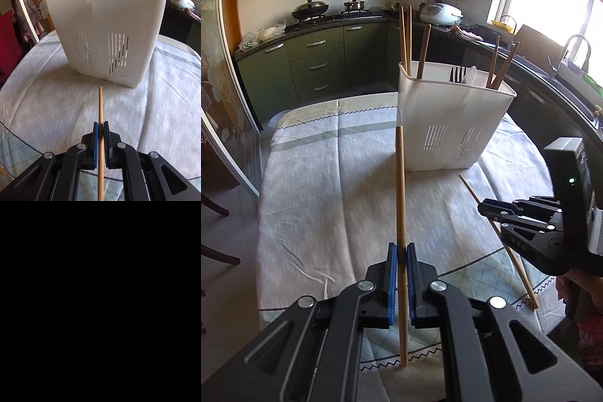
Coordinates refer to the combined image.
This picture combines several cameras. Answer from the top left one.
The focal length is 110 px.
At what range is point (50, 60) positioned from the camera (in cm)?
23.9

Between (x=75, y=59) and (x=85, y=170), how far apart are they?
173 mm

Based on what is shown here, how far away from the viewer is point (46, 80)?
0.671ft

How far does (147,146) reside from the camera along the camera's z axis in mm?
129

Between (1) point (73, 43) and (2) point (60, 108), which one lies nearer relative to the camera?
(1) point (73, 43)

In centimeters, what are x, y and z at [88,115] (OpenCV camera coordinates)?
(-1.8, 2.3, 16.0)

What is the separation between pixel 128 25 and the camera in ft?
0.276

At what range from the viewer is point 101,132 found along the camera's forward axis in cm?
11.3

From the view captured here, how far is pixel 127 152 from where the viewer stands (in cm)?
7.0

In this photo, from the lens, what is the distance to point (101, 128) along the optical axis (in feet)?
0.378

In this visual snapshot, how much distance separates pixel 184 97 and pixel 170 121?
0.067 metres

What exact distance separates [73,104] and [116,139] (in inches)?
4.05

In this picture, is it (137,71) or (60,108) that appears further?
(60,108)

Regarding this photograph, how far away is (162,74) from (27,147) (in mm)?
293

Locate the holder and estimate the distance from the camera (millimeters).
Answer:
(105, 31), 101 millimeters

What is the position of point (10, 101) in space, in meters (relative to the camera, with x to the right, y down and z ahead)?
(-0.221, 0.004, 0.189)

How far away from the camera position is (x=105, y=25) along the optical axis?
92mm

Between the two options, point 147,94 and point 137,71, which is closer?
point 137,71
